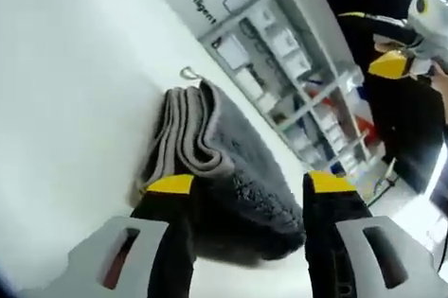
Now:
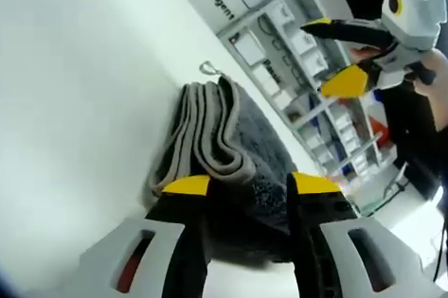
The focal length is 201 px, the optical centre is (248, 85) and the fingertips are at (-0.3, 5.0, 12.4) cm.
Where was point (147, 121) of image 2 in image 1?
[131, 125]
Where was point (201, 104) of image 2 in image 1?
[183, 108]
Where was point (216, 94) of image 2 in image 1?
[197, 98]
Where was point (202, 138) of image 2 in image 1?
[184, 140]
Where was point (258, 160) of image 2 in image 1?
[237, 159]
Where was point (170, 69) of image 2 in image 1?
[153, 75]
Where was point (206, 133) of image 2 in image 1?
[189, 135]
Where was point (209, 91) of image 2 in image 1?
[191, 95]
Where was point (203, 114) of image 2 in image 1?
[185, 118]
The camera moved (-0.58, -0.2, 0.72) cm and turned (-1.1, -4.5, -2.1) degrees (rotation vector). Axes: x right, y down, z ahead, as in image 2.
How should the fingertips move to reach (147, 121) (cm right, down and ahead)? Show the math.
Same point in image 1: (131, 125)
Lens distortion: too large to triangulate
Depth by eye: about 15.0 cm
Right of the camera: about -8.4 cm
Down from the camera: about 3.0 cm
Offset = (right, down, depth) - fingertips = (-8.4, 3.0, 15.0) - (-0.3, 5.0, 12.4) = (-8.1, -2.0, 2.6) cm
Between the fingers? no
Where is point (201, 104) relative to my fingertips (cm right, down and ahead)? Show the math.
Same point in image 1: (183, 108)
Lens distortion: small
With the camera's turn undone = (183, 108) rotated by (1.1, 4.5, 2.1) degrees = (199, 102)
Shift in x = 199 - 201 = -2 px, too small to triangulate
Depth by eye: about 18.4 cm
Right of the camera: about -4.5 cm
Down from the camera: about 1.7 cm
Offset = (right, down, depth) - fingertips = (-4.5, 1.7, 18.4) - (-0.3, 5.0, 12.4) = (-4.2, -3.3, 6.0) cm
Between the fingers? no
